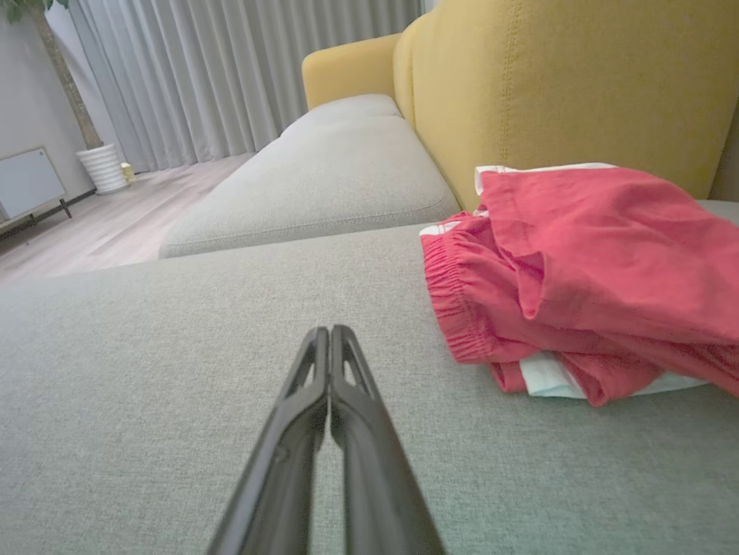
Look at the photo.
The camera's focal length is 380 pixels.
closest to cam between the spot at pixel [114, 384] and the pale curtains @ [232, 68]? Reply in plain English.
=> Between the pale curtains @ [232, 68] and the spot at pixel [114, 384], the nearer to the camera turns out to be the spot at pixel [114, 384].
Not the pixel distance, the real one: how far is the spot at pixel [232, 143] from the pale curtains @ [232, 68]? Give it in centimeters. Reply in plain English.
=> Taking depth into account, the spot at pixel [232, 143] and the pale curtains @ [232, 68] are 63.2 centimeters apart.
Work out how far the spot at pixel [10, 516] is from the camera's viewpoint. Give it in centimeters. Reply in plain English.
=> The camera sees the spot at pixel [10, 516] at a depth of 16.6 centimeters.
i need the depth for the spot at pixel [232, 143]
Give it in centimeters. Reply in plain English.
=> The depth of the spot at pixel [232, 143] is 365.9 centimeters.
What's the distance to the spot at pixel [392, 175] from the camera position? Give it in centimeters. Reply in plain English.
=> From where the picture was taken, the spot at pixel [392, 175] is about 72.7 centimeters away.
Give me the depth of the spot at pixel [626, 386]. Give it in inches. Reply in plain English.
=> The depth of the spot at pixel [626, 386] is 7.1 inches.
